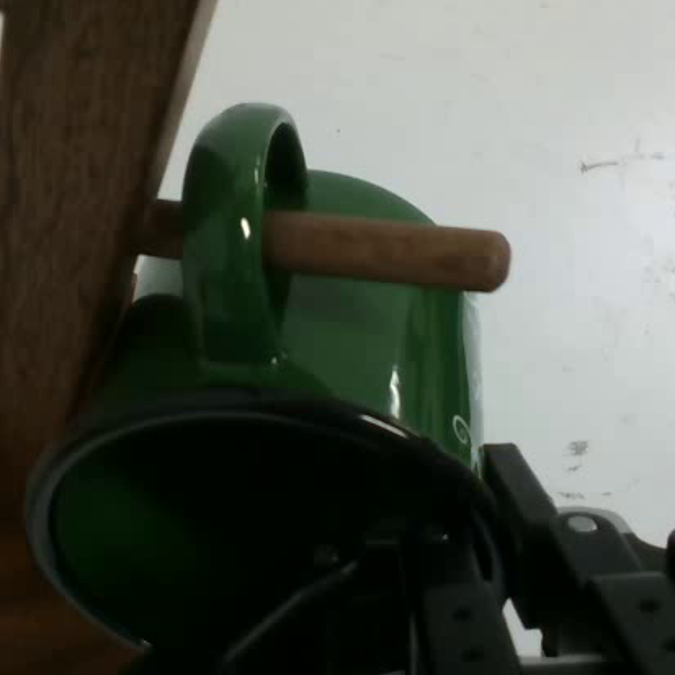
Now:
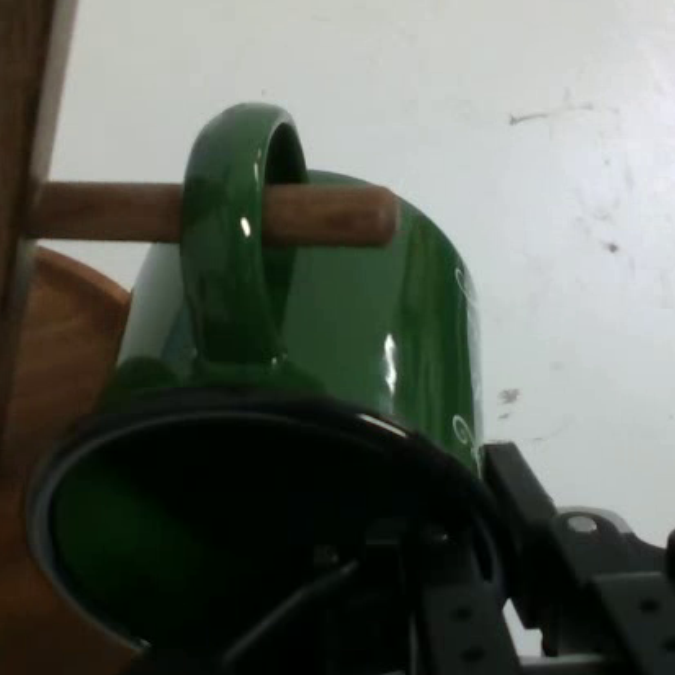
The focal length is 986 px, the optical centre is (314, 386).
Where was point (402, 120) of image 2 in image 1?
[475, 162]
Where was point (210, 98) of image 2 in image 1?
hidden
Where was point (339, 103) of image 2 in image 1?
[413, 143]
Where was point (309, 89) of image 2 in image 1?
[384, 127]
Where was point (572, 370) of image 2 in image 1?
[641, 423]
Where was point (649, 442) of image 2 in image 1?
out of view
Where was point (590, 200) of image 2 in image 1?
[660, 250]
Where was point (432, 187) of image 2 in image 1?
[503, 230]
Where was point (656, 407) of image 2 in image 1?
out of view
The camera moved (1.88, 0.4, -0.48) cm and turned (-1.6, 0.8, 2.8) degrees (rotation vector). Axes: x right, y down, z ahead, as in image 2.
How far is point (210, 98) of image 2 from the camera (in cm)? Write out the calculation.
Match in image 1: hidden, so can't triangulate
Estimated depth ≈ 37.9 cm
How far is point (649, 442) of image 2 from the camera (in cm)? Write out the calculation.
Match in image 1: out of view, so can't triangulate
Estimated depth ≈ 38.4 cm
